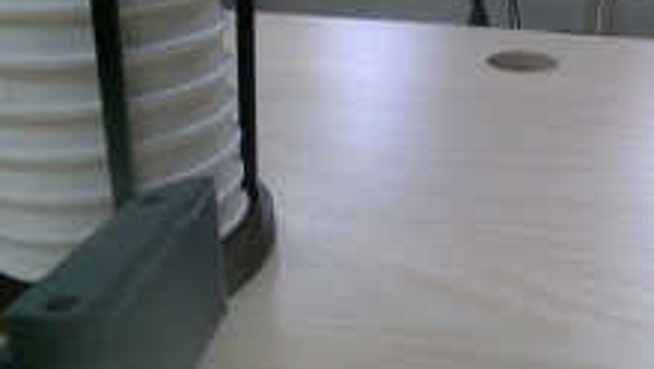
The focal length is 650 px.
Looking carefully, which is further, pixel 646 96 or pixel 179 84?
pixel 646 96

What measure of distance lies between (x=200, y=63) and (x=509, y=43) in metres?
0.329

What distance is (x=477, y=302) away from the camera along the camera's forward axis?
207 mm

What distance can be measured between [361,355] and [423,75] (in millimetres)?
264

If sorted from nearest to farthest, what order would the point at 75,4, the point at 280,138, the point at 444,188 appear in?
the point at 75,4, the point at 444,188, the point at 280,138

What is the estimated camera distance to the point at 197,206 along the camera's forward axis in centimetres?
9.5

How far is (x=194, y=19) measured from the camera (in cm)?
19.6

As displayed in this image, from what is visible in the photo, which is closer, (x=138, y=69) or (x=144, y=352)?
(x=144, y=352)

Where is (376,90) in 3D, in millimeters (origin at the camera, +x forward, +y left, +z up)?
(397, -31, 58)

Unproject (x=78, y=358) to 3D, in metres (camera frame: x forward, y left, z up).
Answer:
(0.069, 0.025, -0.017)

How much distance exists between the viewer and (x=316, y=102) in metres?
0.385

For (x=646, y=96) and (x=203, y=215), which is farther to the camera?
(x=646, y=96)

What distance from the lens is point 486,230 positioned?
0.246 metres

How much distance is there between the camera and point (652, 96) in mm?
361

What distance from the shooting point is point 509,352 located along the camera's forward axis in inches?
7.27

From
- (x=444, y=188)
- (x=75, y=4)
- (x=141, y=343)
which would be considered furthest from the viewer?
(x=444, y=188)

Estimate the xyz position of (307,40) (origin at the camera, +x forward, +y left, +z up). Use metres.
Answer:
(0.511, 0.014, 0.113)

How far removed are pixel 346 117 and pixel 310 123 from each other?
2.0 centimetres

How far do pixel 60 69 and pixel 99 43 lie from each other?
0.048 feet

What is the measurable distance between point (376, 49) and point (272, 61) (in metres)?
0.078

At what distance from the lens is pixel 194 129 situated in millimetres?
205

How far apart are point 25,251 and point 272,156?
0.446 feet

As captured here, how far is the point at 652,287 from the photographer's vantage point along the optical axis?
0.666 ft
